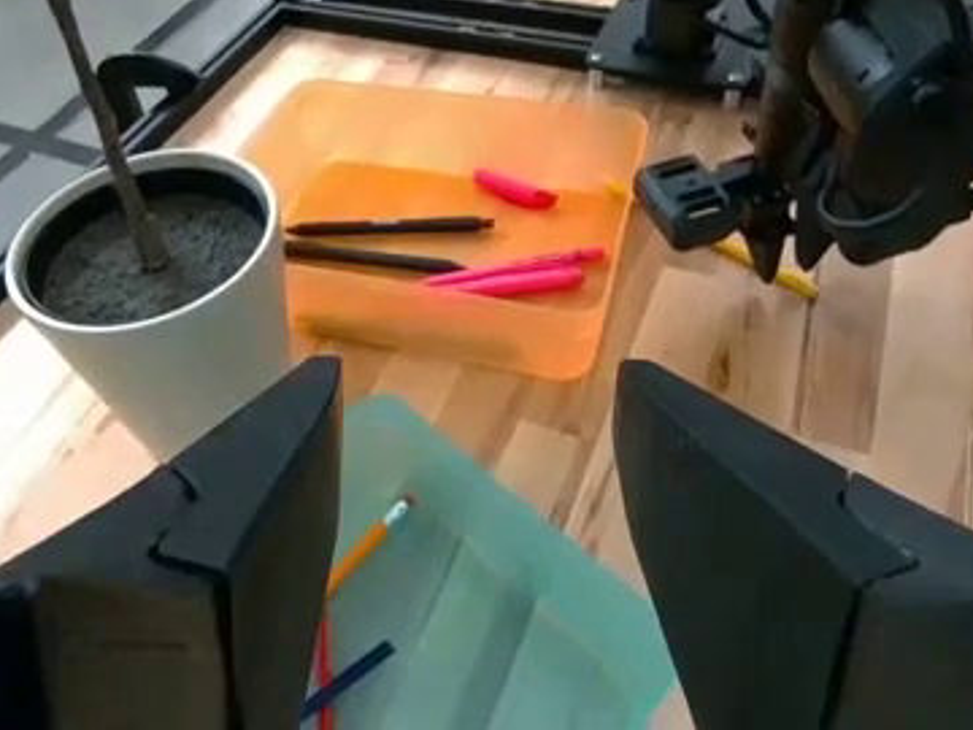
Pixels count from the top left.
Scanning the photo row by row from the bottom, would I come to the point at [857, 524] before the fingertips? Yes
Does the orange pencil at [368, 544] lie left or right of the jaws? Left
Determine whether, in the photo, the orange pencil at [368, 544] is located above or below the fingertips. Below
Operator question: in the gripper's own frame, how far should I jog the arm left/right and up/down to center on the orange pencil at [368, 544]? 0.033 m left, 0.231 m down
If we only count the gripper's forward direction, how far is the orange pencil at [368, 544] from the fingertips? ~0.263 m
